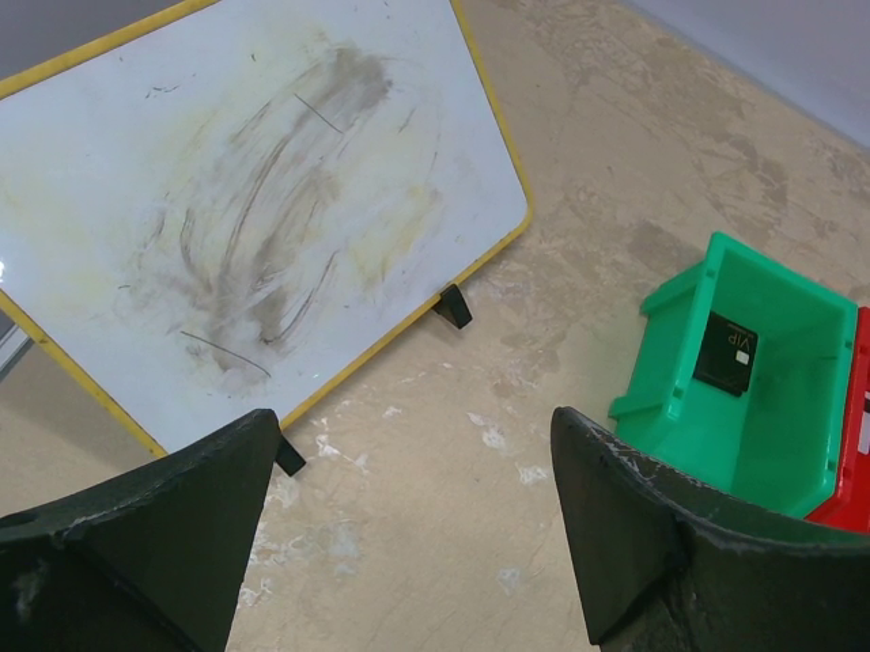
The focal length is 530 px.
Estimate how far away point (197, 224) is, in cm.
27.0
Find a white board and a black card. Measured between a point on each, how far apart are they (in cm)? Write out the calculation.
White board: at (272, 204), depth ≈ 28.9 cm
Black card: at (729, 357), depth ≈ 41.9 cm
Offset across the image ≈ 33.5 cm
Depth offset = 41.9 - 28.9 = 13.0 cm
Distance = sqrt(offset across the image^2 + depth offset^2) = sqrt(33.5^2 + 13.0^2) = 35.9 cm
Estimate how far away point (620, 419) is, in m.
0.382
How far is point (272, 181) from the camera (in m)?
0.287
